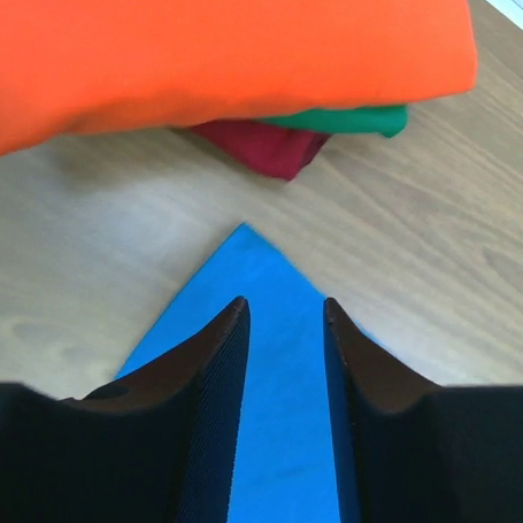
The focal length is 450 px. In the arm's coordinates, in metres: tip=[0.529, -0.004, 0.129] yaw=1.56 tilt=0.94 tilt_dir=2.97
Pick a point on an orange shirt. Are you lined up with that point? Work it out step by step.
Orange shirt: pixel (197, 40)
Spot straight below the gripper: (249, 295)
Error right in the picture: about -0.029 m
Error up in the picture: about 0.094 m
Picture right, in the arm's axes = (cos(yaw), sin(yaw)) = (cos(1.56), sin(1.56)) = (0.011, 1.000)
Picture up, in the arm's axes = (-sin(yaw), cos(yaw)) = (-1.000, 0.011)
Move = error right * picture right + error up * picture up = -0.029 * (0.011, 1.000) + 0.094 * (-1.000, 0.011) = (-0.094, -0.028) m
Goal = tip + move = (0.529, -0.004) + (-0.094, -0.028) = (0.435, -0.032) m
Distance to move = sqrt((-0.094)^2 + (-0.028)^2) = 0.098 m
Lined up (within 0.02 m)? 0.098 >= 0.02, so no
